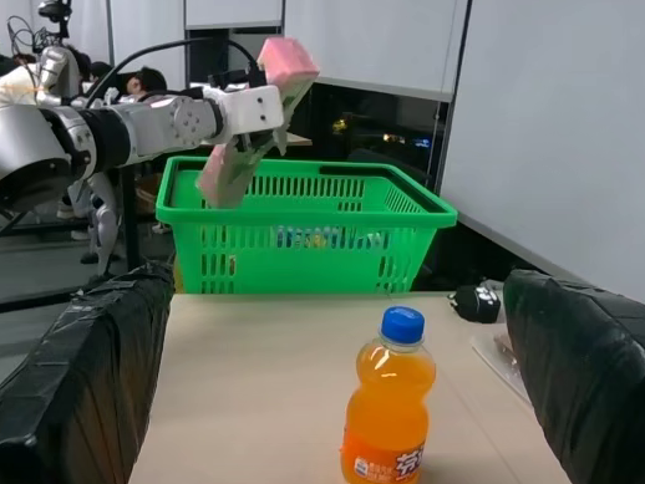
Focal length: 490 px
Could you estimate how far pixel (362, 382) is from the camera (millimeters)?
approx. 357 millimeters
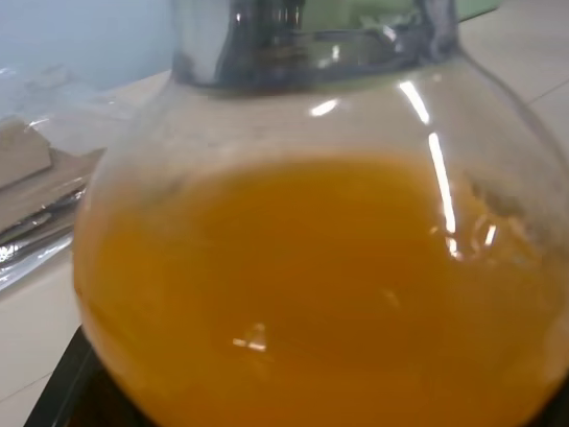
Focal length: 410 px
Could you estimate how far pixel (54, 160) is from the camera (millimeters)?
approx. 242 millimeters
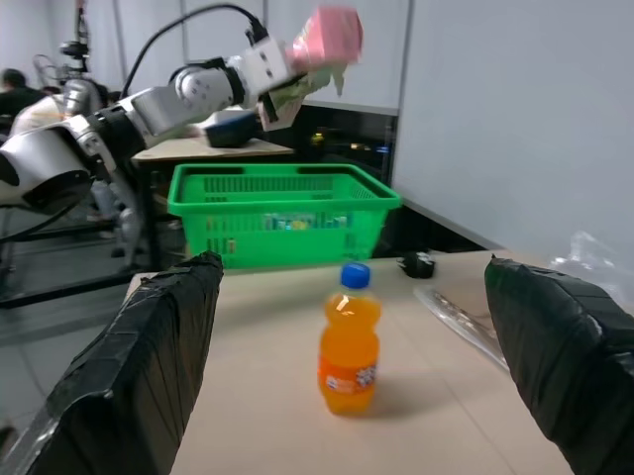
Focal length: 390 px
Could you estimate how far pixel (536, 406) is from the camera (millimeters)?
approx. 78 millimeters
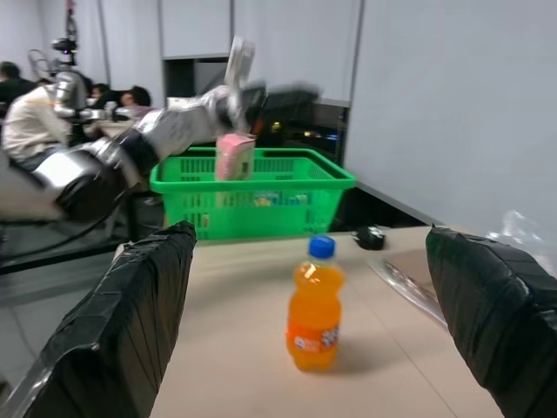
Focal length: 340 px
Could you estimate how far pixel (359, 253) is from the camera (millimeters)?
approx. 665 millimeters
